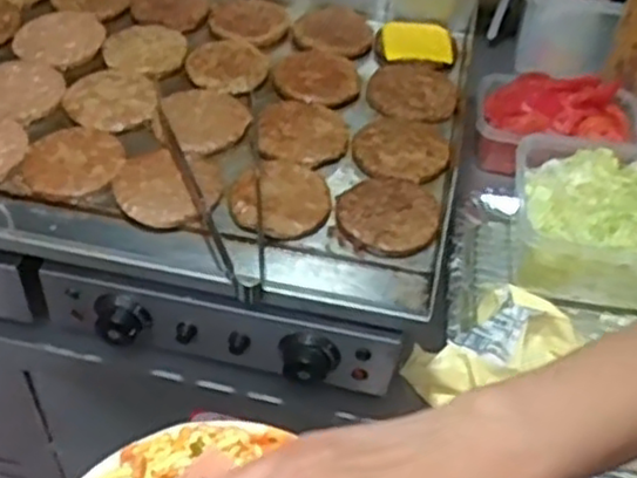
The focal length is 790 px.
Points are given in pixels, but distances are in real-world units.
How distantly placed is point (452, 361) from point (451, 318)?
110 mm

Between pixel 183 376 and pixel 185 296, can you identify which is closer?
pixel 185 296

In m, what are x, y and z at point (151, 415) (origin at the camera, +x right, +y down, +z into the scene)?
(-0.185, 0.197, 0.857)

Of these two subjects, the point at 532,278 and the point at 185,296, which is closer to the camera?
the point at 185,296

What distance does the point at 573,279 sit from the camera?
33.20 inches

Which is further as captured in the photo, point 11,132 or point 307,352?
point 11,132

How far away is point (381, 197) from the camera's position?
2.444ft

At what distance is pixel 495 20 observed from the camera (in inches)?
47.04

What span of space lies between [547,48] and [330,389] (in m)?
0.69

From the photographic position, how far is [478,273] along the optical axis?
89.2cm

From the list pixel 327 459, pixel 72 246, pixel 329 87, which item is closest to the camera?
pixel 327 459

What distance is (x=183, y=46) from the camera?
883 mm

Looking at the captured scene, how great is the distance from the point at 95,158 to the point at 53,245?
10.9cm

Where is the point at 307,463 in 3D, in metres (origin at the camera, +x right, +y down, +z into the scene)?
(-0.004, 0.090, 0.310)

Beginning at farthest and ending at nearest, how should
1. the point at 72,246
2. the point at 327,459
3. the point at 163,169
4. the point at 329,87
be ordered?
the point at 329,87 > the point at 163,169 > the point at 72,246 > the point at 327,459

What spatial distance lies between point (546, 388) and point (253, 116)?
0.53m

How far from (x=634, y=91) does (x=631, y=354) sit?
74.1 cm

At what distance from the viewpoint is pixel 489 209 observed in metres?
0.95

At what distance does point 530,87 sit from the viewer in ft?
3.31

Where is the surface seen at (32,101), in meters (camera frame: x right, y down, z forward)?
(-0.292, -0.140, 0.800)

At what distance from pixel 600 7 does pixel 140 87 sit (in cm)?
60.6

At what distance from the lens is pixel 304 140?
78.6 centimetres

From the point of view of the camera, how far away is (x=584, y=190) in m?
0.87
